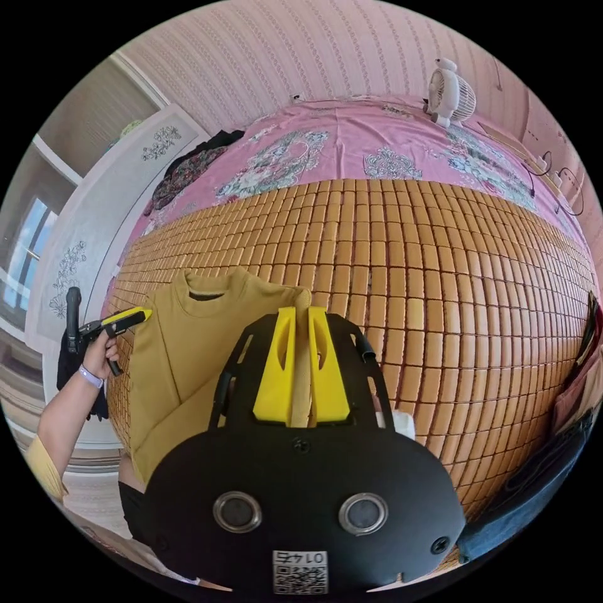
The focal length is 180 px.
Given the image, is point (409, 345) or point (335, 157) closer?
point (409, 345)

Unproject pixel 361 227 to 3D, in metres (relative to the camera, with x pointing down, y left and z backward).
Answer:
(-0.109, -0.079, -0.217)

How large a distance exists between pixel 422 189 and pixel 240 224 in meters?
0.328

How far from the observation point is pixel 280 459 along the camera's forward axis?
1.57 inches

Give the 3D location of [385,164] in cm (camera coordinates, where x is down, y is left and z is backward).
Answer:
(-27.2, -15.8, -24.8)

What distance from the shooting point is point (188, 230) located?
0.369 meters

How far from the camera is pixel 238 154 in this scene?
46.8cm

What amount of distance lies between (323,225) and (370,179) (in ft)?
0.440

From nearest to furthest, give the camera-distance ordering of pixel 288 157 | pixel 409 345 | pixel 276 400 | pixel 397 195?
pixel 276 400 < pixel 409 345 < pixel 397 195 < pixel 288 157

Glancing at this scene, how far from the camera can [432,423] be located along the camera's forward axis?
12.6 cm

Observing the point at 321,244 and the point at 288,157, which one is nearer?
the point at 321,244

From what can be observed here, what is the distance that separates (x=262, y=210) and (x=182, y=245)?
0.231 metres

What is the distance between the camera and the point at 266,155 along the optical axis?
1.291ft

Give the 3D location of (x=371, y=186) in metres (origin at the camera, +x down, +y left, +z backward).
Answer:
(-0.199, -0.112, -0.237)

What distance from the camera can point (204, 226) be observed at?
1.141 ft

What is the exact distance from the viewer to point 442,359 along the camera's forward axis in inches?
5.60

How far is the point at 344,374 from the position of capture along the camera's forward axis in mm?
72

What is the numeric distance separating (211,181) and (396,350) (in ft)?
2.203

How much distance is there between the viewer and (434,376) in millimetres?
140

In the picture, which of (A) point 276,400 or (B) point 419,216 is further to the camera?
(B) point 419,216

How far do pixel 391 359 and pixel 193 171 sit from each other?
908 mm

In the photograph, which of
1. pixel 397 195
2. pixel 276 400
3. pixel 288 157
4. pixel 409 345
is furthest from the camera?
pixel 288 157

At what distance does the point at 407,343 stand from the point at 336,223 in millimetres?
181
